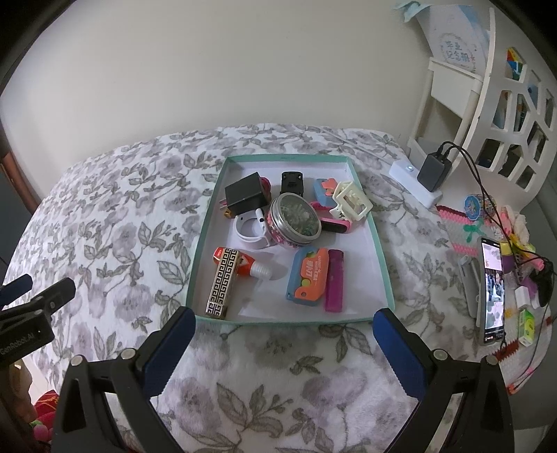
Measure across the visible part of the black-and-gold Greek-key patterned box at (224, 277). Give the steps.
True span ≈ 8.0 cm
Edges: (214, 318), (232, 249)
Span in the image = √((232 - 214)² + (318 - 249)²) = 71 px
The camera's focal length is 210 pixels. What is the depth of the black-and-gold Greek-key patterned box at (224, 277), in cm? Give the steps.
Depth = focal length × true span / span in the image = 210 × 8.0 / 71 = 23.7 cm
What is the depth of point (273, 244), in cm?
28.3
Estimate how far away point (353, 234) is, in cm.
29.2
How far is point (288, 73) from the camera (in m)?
0.405
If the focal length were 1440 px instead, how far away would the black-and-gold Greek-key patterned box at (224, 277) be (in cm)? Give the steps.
Depth = focal length × true span / span in the image = 1440 × 8.0 / 71 = 162.3 cm
